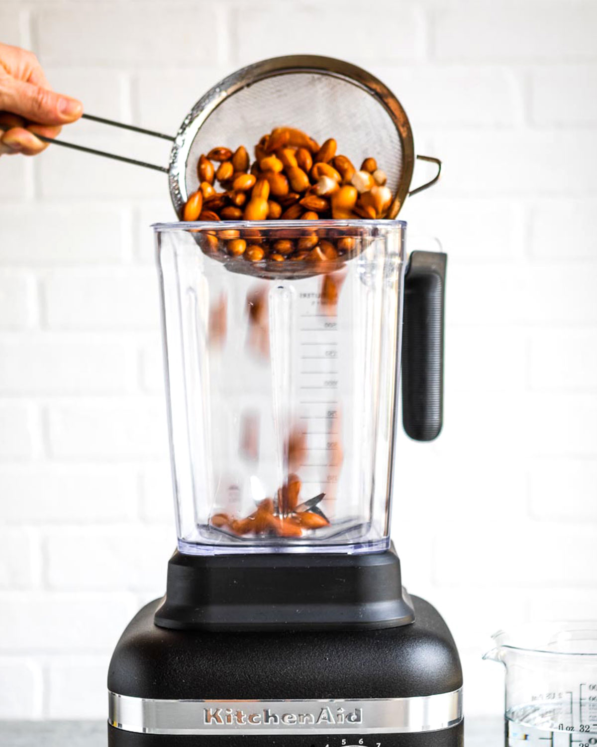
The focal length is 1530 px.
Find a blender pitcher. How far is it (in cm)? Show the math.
Position in the image: (286, 386)
Endpoints: (284, 550), (289, 222)
Span in pixels = √((289 − 284)² + (550 − 222)²) = 328 px
Real span ≈ 17.7 cm
Depth = focal length × real span / span in pixels = 1530 × 17.7 / 328 = 82.6 cm
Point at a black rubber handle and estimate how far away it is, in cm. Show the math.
Position in the image: (423, 346)
Endpoints: (422, 440), (426, 252)
Span in pixels = √((426 − 422)² + (440 − 252)²) = 188 px
Real span ≈ 10.6 cm
Depth = focal length × real span / span in pixels = 1530 × 10.6 / 188 = 86.3 cm
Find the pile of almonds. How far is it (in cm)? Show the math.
Position in the image: (286, 194)
Endpoints: (187, 200), (390, 191)
Span in pixels = √((390 − 187)² + (200 − 191)²) = 203 px
Real span ≈ 11.0 cm
Depth = focal length × real span / span in pixels = 1530 × 11.0 / 203 = 82.9 cm
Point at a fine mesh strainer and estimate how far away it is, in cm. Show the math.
Position in the image: (292, 106)
Endpoints: (38, 136), (405, 118)
Span in pixels = √((405 − 38)² + (136 − 118)²) = 367 px
Real span ≈ 21.2 cm
Depth = focal length × real span / span in pixels = 1530 × 21.2 / 367 = 88.4 cm
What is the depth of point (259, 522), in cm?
82.6
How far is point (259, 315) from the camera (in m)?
0.823
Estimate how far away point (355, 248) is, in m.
0.818
